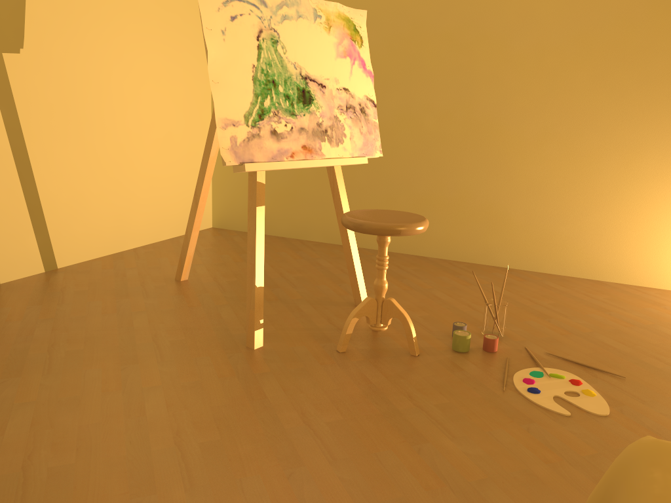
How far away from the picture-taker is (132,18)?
363 centimetres

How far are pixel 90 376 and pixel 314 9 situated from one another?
5.85 feet

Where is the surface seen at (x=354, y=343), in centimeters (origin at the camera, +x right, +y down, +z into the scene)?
(8, 39, 245)

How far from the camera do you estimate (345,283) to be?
10.9 feet

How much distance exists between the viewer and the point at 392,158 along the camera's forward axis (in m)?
3.99

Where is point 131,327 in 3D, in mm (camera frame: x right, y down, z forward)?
(-886, 329, 2524)

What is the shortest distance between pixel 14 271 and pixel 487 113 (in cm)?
291

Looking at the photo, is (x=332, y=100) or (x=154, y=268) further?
(x=154, y=268)

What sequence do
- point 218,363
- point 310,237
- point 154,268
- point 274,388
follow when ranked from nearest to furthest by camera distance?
1. point 274,388
2. point 218,363
3. point 154,268
4. point 310,237

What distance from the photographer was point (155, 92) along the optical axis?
391 cm

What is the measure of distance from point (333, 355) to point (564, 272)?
2014 mm

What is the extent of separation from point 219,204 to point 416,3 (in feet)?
6.86

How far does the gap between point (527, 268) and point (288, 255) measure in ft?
5.14

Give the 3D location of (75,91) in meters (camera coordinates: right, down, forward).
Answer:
(-1.48, -0.91, 3.31)

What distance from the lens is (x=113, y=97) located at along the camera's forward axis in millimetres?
3570

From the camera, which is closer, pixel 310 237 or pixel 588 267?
pixel 588 267

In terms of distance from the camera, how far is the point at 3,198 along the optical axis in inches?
118

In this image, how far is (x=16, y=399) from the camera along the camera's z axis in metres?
1.88

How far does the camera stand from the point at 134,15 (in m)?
3.64

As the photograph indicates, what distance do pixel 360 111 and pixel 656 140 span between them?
5.90 ft

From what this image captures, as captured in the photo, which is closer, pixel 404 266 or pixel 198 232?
pixel 198 232

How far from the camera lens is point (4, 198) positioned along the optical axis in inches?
118

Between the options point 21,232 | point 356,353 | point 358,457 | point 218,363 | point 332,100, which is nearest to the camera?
point 358,457
